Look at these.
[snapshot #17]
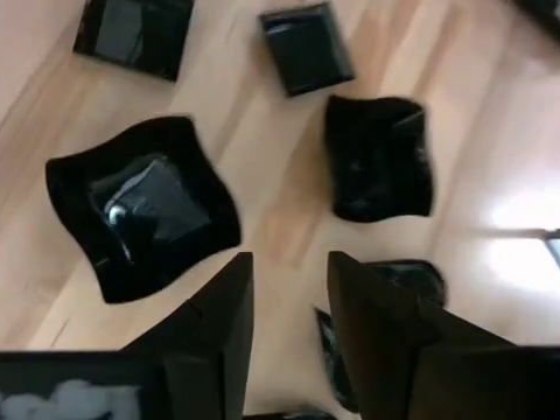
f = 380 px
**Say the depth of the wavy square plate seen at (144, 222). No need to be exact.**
around 21 cm

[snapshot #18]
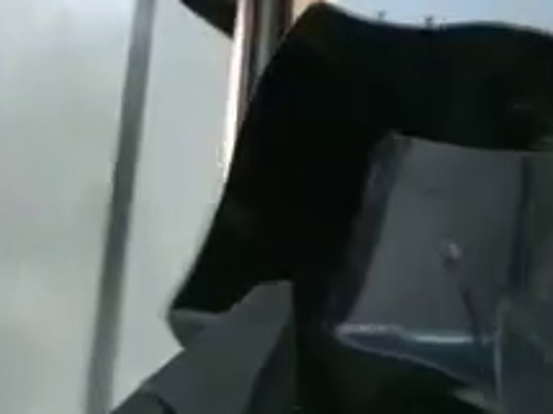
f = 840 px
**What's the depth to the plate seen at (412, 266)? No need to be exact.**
around 20 cm

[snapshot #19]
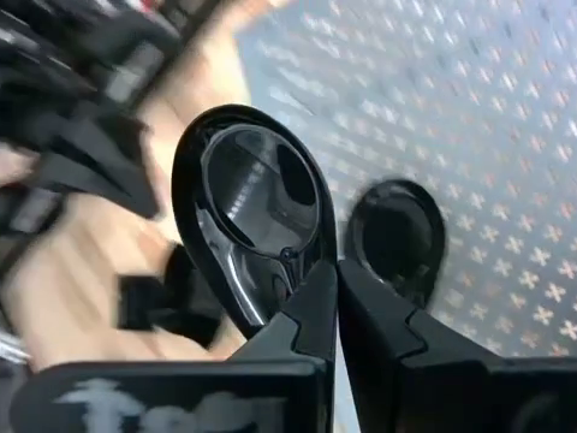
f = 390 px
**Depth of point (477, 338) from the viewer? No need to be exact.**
around 17 cm

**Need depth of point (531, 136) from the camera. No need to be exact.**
around 17 cm

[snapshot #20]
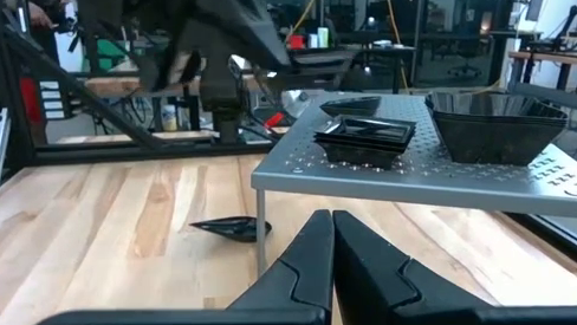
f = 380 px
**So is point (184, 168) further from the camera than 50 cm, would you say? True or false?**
true

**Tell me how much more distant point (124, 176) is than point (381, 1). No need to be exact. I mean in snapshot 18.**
around 163 cm

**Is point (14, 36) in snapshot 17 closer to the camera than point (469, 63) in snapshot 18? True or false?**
false

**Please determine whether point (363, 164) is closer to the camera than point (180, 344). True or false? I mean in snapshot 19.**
true

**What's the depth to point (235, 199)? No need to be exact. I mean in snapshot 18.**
around 20 cm

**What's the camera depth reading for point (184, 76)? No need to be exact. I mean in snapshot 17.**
around 25 cm

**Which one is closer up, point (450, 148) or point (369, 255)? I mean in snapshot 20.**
point (369, 255)

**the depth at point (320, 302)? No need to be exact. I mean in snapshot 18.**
around 20 cm

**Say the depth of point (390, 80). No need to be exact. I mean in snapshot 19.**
around 20 cm

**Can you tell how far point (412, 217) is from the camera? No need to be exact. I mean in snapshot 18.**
around 20 cm

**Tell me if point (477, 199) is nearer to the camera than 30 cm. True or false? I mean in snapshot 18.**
true

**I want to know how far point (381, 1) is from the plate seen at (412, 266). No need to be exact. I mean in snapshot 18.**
around 8 cm

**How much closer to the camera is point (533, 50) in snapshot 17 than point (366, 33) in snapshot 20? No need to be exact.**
296 cm

